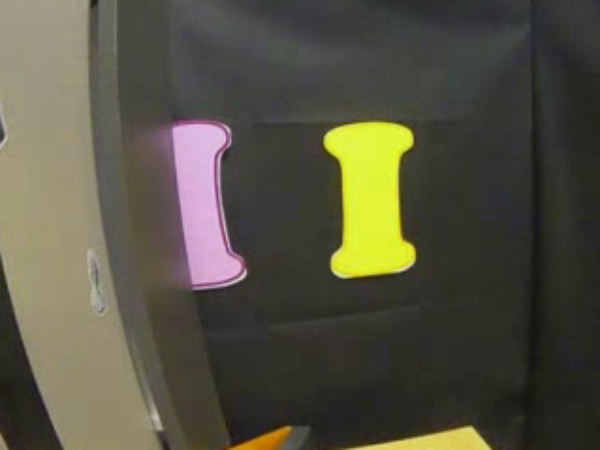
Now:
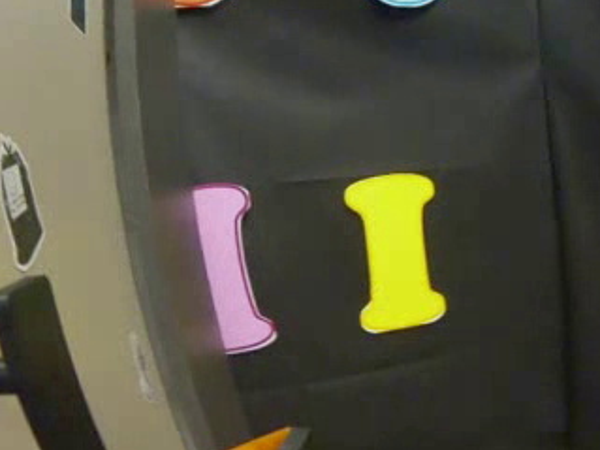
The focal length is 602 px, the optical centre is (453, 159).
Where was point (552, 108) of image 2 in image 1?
[538, 71]
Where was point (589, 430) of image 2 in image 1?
[549, 394]
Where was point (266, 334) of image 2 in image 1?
[235, 272]
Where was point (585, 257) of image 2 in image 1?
[558, 220]
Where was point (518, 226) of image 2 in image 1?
[494, 185]
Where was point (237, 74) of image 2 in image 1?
[227, 16]
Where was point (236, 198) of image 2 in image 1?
[216, 136]
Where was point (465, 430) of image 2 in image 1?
[423, 382]
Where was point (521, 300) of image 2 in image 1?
[492, 257]
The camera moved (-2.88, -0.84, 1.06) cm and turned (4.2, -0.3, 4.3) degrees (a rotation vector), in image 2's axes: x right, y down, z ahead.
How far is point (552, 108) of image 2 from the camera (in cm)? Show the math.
Same point in image 1: (538, 71)
Lens distortion: too large to triangulate
Depth by eye ≈ 108.0 cm
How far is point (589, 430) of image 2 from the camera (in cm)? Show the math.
Same point in image 1: (549, 394)
Lens distortion: too large to triangulate
Depth by eye ≈ 102.0 cm
